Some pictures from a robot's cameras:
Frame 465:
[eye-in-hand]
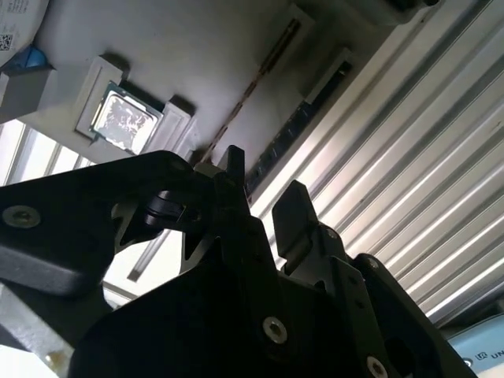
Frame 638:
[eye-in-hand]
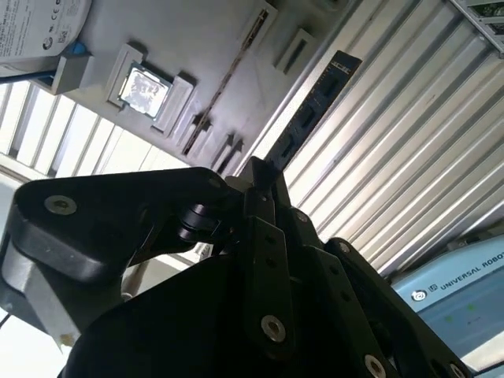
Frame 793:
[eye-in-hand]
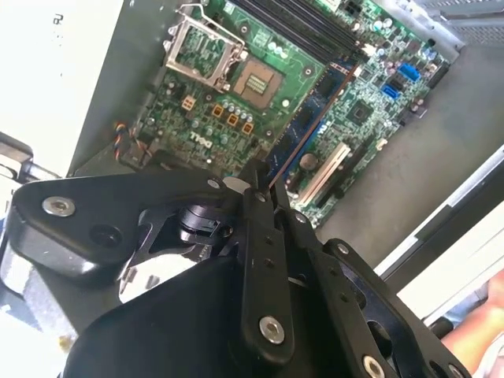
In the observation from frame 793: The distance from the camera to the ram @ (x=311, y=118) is 5 in.
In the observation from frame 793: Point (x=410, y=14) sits 12 in from the camera.
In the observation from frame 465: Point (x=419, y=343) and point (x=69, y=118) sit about 9 in from each other.
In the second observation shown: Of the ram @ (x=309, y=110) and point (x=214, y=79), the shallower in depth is the ram @ (x=309, y=110).
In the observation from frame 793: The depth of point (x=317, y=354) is 3 in.
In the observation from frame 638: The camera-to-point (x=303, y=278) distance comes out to 4 in.
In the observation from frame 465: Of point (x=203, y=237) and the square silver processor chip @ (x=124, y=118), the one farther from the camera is the square silver processor chip @ (x=124, y=118).
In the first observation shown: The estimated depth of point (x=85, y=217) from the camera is 3 in.
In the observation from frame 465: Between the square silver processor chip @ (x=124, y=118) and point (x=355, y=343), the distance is 7 in.
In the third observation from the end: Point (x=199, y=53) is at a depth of 7 in.
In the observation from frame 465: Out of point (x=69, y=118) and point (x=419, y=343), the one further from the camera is point (x=69, y=118).
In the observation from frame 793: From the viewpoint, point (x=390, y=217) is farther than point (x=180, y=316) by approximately 9 in.
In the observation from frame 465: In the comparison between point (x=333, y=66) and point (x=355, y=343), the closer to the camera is point (x=355, y=343).
